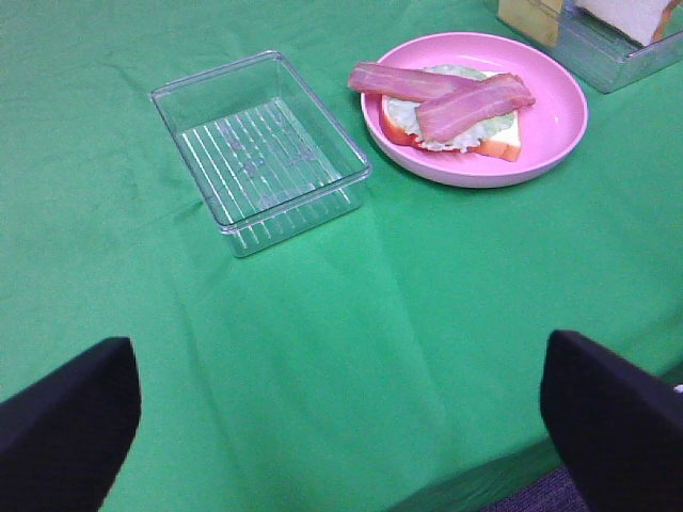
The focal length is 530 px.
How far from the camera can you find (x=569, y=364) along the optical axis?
4.29 inches

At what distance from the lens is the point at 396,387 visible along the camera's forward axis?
14.30 inches

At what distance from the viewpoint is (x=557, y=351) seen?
4.48 inches

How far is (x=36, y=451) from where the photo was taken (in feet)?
0.27

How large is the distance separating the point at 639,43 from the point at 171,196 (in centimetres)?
53.0

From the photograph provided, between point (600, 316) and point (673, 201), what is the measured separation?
0.482 feet

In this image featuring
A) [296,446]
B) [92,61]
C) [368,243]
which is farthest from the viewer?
[92,61]

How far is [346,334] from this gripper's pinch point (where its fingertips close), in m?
0.27

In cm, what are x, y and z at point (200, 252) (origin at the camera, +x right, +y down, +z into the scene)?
(-11.5, 1.6, 43.5)

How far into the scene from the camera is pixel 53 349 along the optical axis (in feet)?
1.26

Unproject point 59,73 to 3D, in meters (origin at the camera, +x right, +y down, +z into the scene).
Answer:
(-0.310, -0.177, 0.588)

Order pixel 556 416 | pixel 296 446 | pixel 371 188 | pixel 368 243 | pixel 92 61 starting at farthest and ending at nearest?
1. pixel 92 61
2. pixel 371 188
3. pixel 368 243
4. pixel 296 446
5. pixel 556 416

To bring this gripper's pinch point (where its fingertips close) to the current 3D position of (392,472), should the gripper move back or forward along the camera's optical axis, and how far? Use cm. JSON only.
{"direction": "forward", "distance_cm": 21.0}

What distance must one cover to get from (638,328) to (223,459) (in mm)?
307

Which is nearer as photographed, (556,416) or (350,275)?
(556,416)

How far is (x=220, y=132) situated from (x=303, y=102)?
90 mm

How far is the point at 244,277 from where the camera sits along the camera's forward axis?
41.9cm

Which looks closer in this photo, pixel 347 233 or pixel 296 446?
pixel 296 446

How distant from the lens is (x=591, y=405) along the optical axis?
10.1 cm

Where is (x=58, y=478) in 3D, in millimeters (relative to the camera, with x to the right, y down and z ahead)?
(-47, 41, 88)

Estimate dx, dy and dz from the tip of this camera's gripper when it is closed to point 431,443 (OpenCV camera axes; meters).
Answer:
(0.059, 0.104, 0.221)

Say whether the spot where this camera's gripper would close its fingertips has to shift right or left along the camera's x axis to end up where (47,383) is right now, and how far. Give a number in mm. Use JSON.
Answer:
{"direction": "left", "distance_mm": 52}

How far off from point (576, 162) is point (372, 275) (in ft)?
0.75

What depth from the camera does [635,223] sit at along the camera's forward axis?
44.7cm

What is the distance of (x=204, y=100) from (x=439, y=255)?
27.4 cm

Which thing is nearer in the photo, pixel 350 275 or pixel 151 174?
pixel 350 275

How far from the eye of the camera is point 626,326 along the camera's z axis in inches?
15.33
